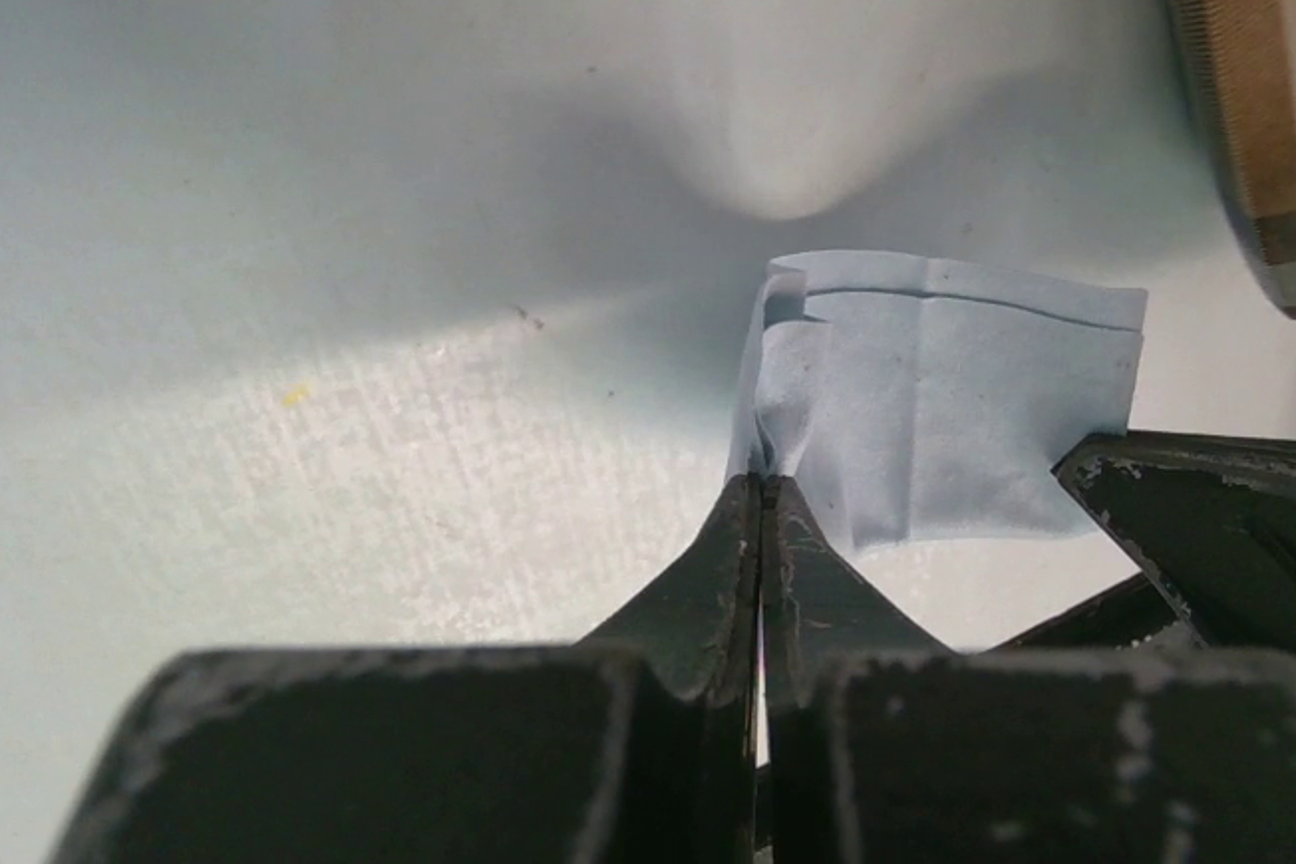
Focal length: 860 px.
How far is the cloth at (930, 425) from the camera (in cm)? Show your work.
True size ≈ 5.8 cm
Edges: (915, 538), (954, 263)
Size in the image = √((954 - 915)² + (538 - 263)²) = 278 px
Distance = focal length · true size / size in the image = 860 · 5.8 / 278 = 17.9 cm
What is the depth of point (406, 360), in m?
0.158
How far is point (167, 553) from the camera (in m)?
0.152
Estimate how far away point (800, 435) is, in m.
0.154
